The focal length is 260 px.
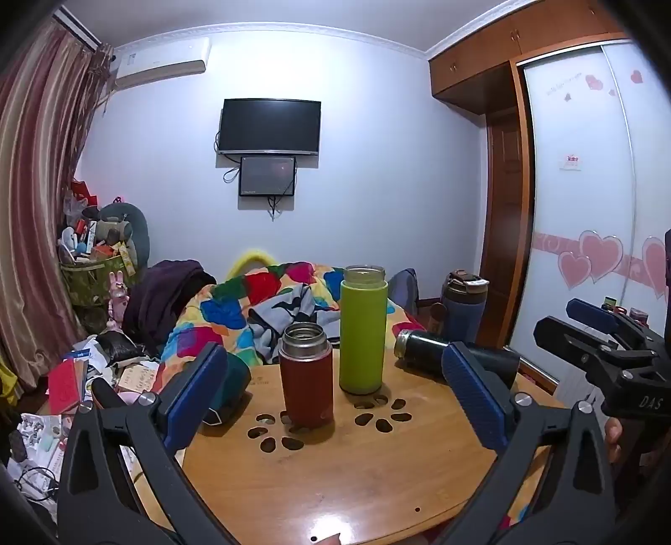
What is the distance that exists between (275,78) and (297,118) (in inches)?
16.94

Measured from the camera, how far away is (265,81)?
1.559 m

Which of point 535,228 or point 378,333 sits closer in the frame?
point 378,333

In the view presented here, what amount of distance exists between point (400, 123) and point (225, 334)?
212.0cm

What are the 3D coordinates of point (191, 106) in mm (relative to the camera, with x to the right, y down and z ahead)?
(-1102, -1270, 1454)

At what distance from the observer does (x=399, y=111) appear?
191.2 centimetres

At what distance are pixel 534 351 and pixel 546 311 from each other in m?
0.269

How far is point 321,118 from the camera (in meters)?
1.763

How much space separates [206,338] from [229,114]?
5.391 feet

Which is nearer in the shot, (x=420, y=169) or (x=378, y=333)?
(x=378, y=333)

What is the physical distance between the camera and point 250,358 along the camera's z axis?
643 millimetres

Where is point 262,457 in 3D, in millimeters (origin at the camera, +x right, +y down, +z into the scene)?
(-81, 207, 226)

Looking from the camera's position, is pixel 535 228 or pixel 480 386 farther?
pixel 535 228

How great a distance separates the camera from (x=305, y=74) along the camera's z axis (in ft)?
5.325

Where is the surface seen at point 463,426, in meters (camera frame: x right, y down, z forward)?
(0.166, 0.201, 0.260)

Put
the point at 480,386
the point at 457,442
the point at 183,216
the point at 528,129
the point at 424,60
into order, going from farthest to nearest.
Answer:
the point at 424,60 > the point at 183,216 > the point at 528,129 > the point at 457,442 > the point at 480,386

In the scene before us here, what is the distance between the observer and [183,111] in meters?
1.443

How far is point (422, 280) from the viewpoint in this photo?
237.6 cm

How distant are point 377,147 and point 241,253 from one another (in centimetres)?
139.1

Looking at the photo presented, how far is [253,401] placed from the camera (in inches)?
12.73

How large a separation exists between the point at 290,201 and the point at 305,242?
33.9 centimetres

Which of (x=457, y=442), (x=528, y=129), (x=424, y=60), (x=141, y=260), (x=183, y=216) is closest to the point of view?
(x=457, y=442)

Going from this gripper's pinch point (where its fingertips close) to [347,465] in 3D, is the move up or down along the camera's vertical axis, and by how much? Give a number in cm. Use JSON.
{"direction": "down", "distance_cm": 17.4}

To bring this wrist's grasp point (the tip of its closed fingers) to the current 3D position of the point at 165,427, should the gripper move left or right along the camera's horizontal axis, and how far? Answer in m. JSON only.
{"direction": "left", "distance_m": 0.053}

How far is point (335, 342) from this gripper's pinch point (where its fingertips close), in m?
0.534

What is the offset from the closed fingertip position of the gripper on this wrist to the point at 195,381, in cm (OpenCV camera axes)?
(-5.1, 0.5, -5.3)

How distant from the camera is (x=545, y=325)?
0.344ft
